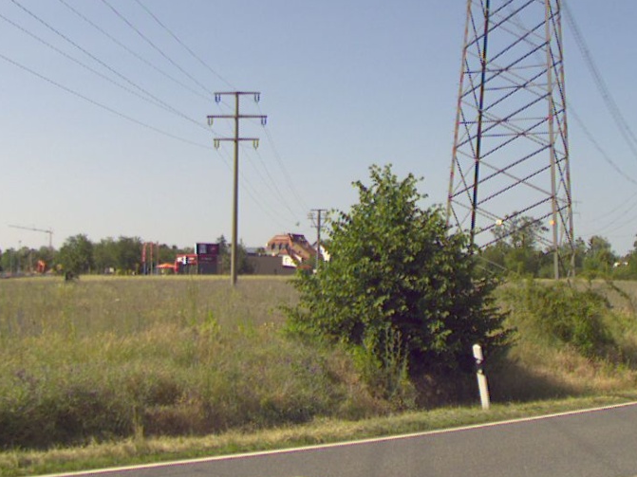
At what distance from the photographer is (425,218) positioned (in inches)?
711

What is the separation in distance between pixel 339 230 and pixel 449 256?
251 cm

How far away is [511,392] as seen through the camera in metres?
18.1

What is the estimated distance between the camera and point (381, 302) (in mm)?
17081

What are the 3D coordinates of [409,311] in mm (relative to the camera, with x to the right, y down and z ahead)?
(1640, 1288, 17230)

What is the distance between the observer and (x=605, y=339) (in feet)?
83.6

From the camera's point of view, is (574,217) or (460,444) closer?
(460,444)

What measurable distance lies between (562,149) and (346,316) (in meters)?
41.2

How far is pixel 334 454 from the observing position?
9821 mm

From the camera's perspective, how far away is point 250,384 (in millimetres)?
14024

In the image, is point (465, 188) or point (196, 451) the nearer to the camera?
point (196, 451)

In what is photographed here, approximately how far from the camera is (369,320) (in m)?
17.2

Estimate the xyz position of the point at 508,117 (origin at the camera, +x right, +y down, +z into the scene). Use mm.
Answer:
(10076, -6178, 51614)

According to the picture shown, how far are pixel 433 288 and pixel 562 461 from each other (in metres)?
7.79

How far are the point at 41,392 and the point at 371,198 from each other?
9563mm

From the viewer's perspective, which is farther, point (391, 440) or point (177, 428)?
point (177, 428)

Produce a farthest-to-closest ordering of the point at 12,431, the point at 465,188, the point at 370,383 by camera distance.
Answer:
the point at 465,188
the point at 370,383
the point at 12,431

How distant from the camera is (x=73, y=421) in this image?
11.4 m

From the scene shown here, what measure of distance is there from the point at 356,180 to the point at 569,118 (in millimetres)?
39618

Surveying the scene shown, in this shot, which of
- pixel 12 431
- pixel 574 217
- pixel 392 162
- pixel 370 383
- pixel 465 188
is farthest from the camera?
pixel 574 217

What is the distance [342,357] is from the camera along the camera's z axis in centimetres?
1664

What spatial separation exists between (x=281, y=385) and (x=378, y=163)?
19.7 ft

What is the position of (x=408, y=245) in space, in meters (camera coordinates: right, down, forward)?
(1.66, 0.12, 17.66)
